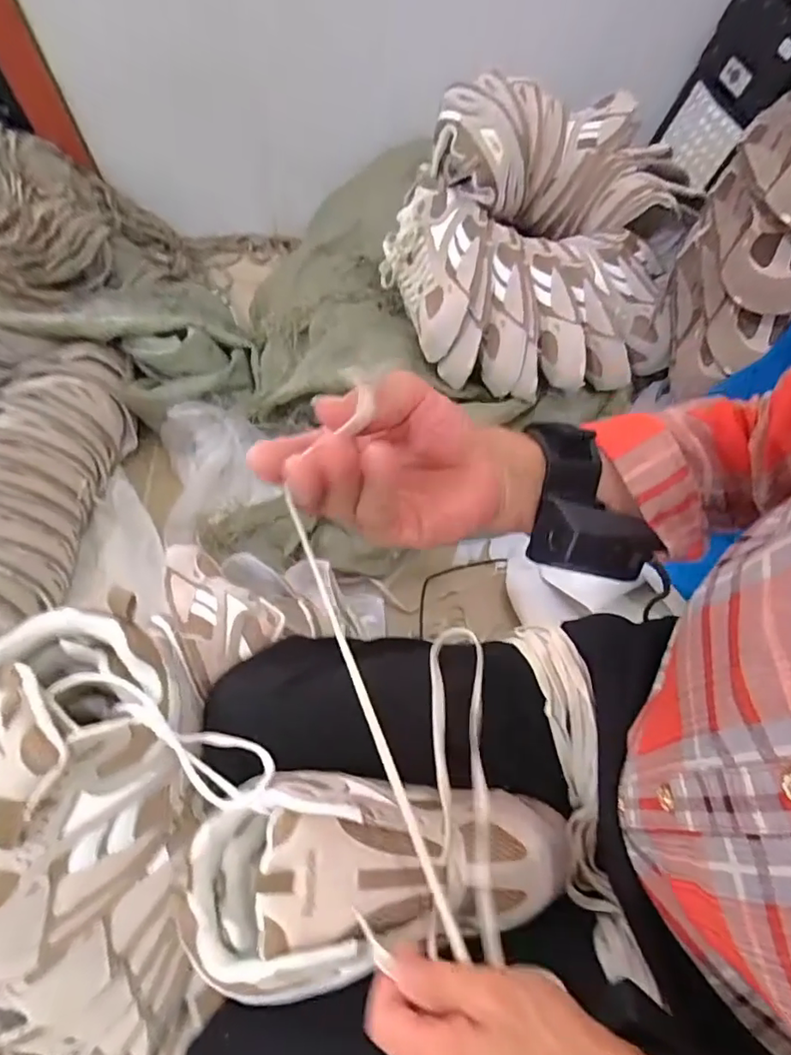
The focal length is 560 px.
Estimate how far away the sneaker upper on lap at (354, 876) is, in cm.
35.9
